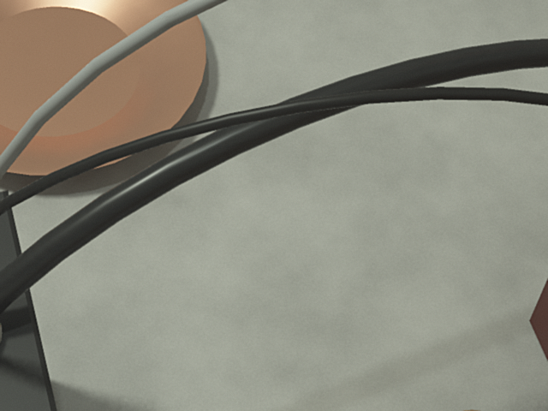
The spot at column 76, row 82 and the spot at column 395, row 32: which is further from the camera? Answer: the spot at column 395, row 32
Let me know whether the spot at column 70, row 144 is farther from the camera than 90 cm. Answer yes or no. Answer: no
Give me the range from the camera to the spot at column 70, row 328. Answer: 61.6 cm
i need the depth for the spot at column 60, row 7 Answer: 72.4 cm
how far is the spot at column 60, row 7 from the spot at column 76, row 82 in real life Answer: 40.8 cm
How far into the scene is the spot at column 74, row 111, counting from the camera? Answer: 68.4 cm
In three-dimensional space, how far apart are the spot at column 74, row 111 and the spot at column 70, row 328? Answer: 12.5 cm
